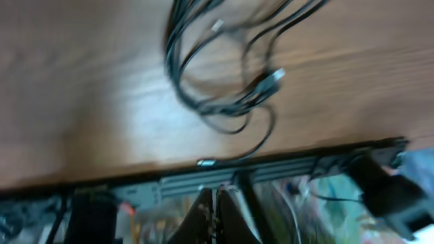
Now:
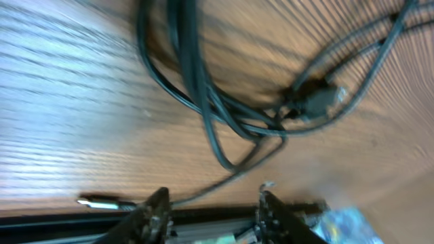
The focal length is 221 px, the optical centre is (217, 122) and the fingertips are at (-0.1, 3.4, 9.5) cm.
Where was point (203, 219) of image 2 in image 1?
[270, 161]
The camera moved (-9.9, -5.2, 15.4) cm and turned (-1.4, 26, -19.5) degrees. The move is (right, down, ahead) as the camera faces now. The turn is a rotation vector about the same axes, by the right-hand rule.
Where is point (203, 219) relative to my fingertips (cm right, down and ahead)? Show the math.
Same point in image 1: (270, 161)
Lens distortion: small
With the camera's turn undone = (270, 161) rotated by (1.4, -26, 19.5) degrees = (154, 154)
Parallax in y = 154 - 219 = -65 px
Pixels from centre = 154 - 122 = 32 px
Depth = (focal length × move down - pixels from centre × move ahead) / parallax = (221 × (-5.2) - 32 × 15.4) / (-65) = (-1149.2 - 492.8) / (-65) = -1642 / (-65) = 25.3 cm
Right of the camera = (x - centre x) × depth / focal length = (203 - 217) × 25.3 / 221 = -1.6 cm
Down from the camera = (y - centre y) × depth / focal length = (219 - 122) × 25.3 / 221 = 11.1 cm
Offset = (right, down, depth) - fingertips = (-1.6, 11.1, 25.3) - (-0.1, 3.4, 9.5) = (-1.5, 7.7, 15.8) cm
Between the fingers? no
